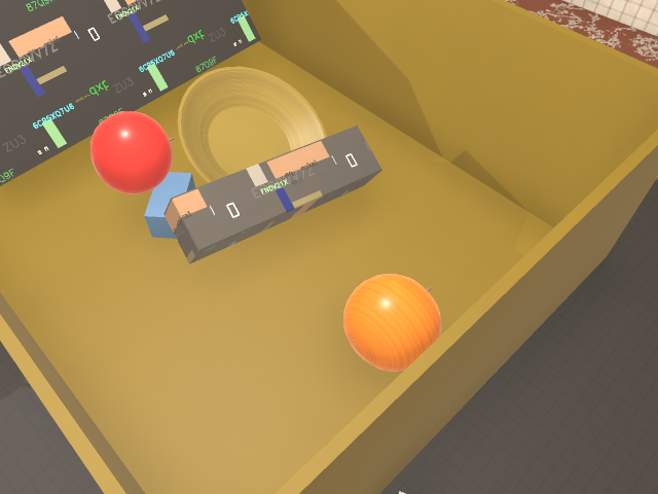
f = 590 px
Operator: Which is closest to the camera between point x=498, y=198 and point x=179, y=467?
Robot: Point x=179, y=467
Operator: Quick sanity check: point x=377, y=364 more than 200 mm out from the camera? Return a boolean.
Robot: True
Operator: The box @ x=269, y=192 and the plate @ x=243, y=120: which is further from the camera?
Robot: The plate
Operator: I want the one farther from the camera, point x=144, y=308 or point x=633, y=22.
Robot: Point x=633, y=22
